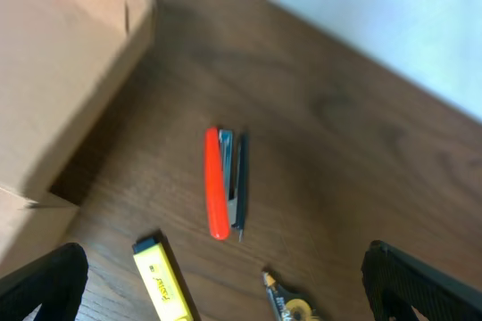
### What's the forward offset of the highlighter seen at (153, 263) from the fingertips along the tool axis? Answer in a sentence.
For the fingertips to be even with the highlighter seen at (153, 263), the arm must advance 11.7cm.

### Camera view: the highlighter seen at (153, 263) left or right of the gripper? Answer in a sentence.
The lateral correction needed for the highlighter seen at (153, 263) is to the left.

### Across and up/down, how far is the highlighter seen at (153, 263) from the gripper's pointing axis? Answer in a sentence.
Aligning the claw with the highlighter seen at (153, 263) in the tool frame takes 5.9cm to the left and 11.4cm down.

